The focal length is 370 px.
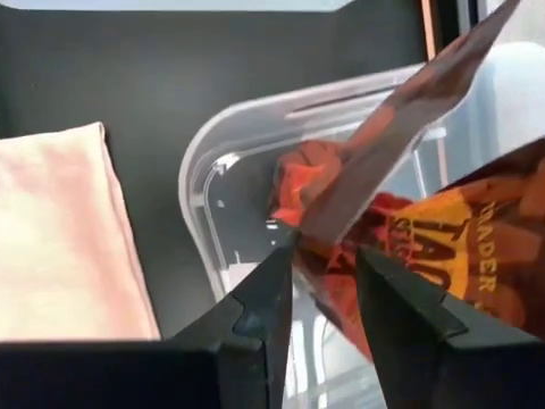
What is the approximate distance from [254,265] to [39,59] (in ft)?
0.430

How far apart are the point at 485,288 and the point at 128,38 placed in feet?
0.557

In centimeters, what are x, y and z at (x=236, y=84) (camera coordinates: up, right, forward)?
(5.8, -1.7, 17.8)

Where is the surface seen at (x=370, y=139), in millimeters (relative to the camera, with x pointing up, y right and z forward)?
(18, 27, 99)

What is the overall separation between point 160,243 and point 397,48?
161 millimetres

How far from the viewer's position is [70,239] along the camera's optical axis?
6.19 inches

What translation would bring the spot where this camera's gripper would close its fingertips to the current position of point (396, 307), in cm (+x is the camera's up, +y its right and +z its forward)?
(-0.2, 1.1, -3.6)

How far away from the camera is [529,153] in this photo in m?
0.093

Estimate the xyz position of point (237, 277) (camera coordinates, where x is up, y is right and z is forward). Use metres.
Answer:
(-0.036, -0.017, 0.181)

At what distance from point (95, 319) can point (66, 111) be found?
9.1 cm

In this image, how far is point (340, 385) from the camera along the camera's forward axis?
0.197 m

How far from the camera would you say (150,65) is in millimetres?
168

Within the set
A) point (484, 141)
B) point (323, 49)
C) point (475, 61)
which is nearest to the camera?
point (475, 61)

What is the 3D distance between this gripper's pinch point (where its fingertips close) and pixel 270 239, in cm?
7.7

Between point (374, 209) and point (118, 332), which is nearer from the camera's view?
point (374, 209)

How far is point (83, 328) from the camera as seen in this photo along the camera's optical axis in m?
0.160

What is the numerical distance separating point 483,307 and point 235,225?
0.114 meters

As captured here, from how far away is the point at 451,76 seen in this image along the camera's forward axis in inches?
3.10

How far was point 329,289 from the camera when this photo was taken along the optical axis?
14.5 cm

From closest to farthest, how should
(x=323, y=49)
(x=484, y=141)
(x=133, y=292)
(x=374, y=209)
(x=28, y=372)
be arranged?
1. (x=28, y=372)
2. (x=374, y=209)
3. (x=133, y=292)
4. (x=323, y=49)
5. (x=484, y=141)

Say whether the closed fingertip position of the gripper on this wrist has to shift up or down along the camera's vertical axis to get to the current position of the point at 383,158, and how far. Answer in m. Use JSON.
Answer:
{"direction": "up", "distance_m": 0.030}

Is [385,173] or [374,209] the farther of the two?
[374,209]

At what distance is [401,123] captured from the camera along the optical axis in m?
0.088

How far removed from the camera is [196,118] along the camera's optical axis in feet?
0.570

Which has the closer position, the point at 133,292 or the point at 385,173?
the point at 385,173

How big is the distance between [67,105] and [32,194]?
4.1cm

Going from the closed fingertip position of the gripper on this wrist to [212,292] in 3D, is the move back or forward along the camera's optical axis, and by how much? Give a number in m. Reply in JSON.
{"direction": "forward", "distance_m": 0.070}
